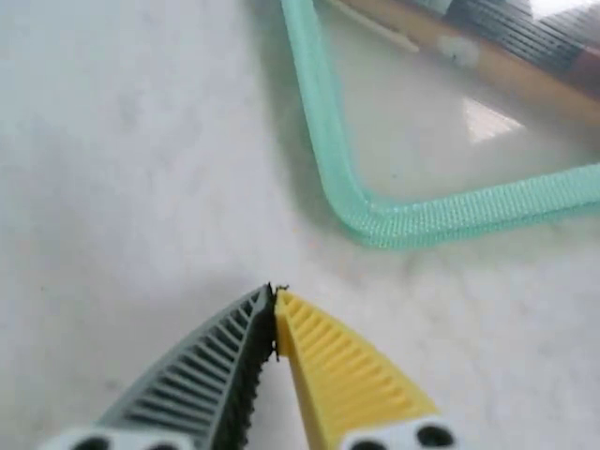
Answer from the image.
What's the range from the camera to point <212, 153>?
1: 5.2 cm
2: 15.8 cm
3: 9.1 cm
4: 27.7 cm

2

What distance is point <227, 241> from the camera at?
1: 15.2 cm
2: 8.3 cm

1

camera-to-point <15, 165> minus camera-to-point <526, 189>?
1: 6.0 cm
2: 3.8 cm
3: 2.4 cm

3

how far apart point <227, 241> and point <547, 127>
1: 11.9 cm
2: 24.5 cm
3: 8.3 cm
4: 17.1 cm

1

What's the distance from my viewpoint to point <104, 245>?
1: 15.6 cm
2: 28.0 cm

1

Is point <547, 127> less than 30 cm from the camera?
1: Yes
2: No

1

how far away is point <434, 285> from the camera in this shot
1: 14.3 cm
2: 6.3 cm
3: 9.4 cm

1

